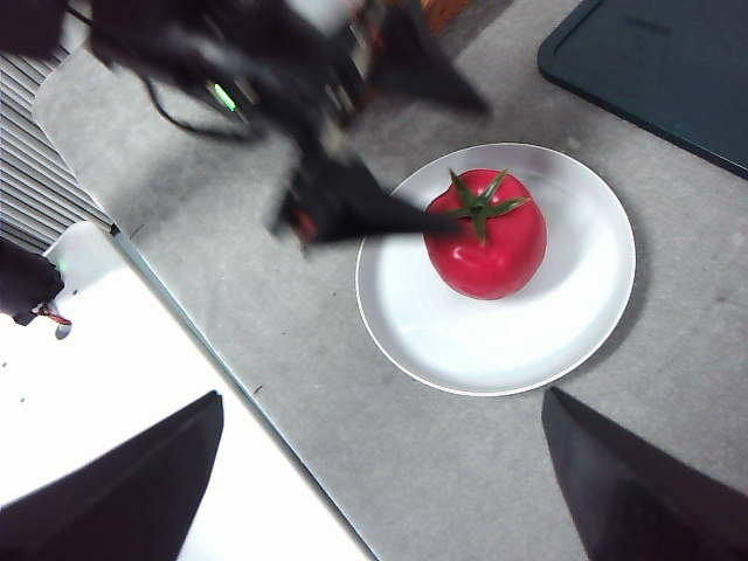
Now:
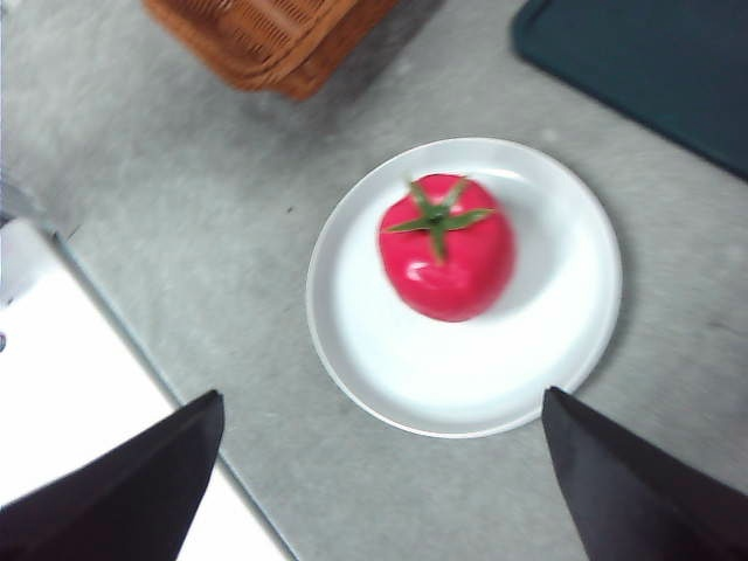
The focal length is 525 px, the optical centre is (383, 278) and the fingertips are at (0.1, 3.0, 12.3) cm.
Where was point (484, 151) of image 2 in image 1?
[516, 154]
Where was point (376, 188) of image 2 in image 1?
[418, 187]
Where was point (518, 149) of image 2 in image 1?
[546, 153]
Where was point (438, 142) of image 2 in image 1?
[474, 147]
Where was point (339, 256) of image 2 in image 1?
[385, 245]
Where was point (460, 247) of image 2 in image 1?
[499, 231]
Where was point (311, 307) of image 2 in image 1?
[358, 290]
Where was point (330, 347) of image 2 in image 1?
[375, 324]
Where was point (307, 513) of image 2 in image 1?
[352, 471]
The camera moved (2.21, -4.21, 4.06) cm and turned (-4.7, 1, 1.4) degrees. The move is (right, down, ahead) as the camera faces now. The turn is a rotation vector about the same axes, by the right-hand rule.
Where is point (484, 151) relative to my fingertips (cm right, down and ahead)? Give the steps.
Same point in image 1: (516, 154)
Lens distortion: small
Without the rotation = (516, 154) rotated by (4.7, -1, -1.4) degrees = (506, 105)
Disparity in y = 105 - 151 = -46 px
Pixels from centre = 105 - 278 = -173 px
Depth = (focal length * move down - pixels from centre * move ahead) / disparity = (525 * (-4.21) - (-173) * 4.06) / (-46) = (-2210.25 - (-702.38)) / (-46) = -1507.87 / (-46) = 32.8 cm
Right of the camera = (x - centre x) * depth / focal length = (484 - 383) * 32.8 / 525 = 6.3 cm
Down from the camera = (y - centre y) * depth / focal length = (151 - 278) * 32.8 / 525 = -7.9 cm
Offset = (right, down, depth) - fingertips = (6.3, -7.9, 32.8) - (0.1, 3.0, 12.3) = (6.2, -10.9, 20.5) cm
Would the fingertips close on that exact spot? no
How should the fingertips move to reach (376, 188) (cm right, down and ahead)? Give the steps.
Same point in image 1: (418, 187)
Lens distortion: small
Without the rotation = (418, 187) rotated by (4.7, -1, -1.4) degrees = (407, 141)
Disparity in y = 141 - 188 = -47 px
Pixels from centre = 141 - 278 = -137 px
Depth = (focal length * move down - pixels from centre * move ahead) / disparity = (525 * (-4.21) - (-137) * 4.06) / (-47) = (-2210.25 - (-556.22)) / (-47) = -1654.03 / (-47) = 35.2 cm
Right of the camera = (x - centre x) * depth / focal length = (376 - 383) * 35.2 / 525 = -0.5 cm
Down from the camera = (y - centre y) * depth / focal length = (188 - 278) * 35.2 / 525 = -6.0 cm
Offset = (right, down, depth) - fingertips = (-0.5, -6.0, 35.2) - (0.1, 3.0, 12.3) = (-0.6, -9.0, 22.9) cm
Would the fingertips close on that exact spot? no
